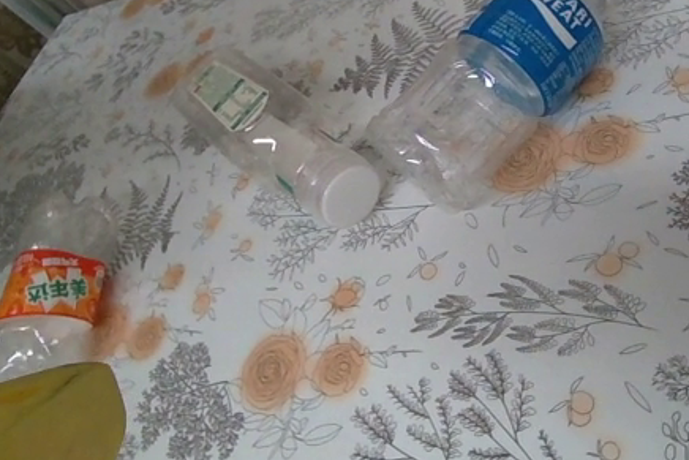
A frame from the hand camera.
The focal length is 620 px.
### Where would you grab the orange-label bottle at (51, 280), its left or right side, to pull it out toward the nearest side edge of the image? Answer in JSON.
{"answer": "left"}

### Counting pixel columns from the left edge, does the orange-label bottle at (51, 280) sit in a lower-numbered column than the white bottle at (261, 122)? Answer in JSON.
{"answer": "yes"}

